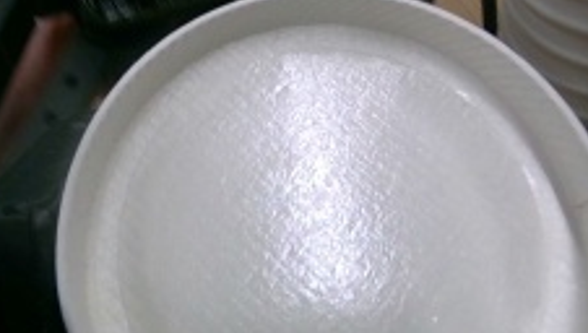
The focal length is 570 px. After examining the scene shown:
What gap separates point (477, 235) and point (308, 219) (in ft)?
0.07

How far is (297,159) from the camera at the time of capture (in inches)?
3.04

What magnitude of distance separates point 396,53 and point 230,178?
0.03 metres

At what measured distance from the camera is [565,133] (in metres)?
0.08

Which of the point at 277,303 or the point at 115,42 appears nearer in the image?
the point at 277,303

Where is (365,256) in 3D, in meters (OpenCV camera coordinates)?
(0.009, 0.011, 0.074)

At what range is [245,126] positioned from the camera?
7.8cm

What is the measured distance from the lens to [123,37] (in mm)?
136

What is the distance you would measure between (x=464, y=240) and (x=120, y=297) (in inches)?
1.73

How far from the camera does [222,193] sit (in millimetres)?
75

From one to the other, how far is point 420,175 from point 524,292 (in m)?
0.02

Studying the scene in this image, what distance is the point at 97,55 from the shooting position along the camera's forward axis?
13.7 centimetres

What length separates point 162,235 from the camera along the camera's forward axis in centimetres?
7.3

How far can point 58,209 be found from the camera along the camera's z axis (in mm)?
70

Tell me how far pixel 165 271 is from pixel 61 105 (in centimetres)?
8.1

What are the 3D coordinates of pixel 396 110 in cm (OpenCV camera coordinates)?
(1.4, -0.8, 7.9)

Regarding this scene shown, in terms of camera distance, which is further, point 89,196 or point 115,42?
point 115,42

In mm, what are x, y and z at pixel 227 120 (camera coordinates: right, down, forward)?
(-9, -6, 78)

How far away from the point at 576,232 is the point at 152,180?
0.182ft

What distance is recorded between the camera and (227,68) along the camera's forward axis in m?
0.08
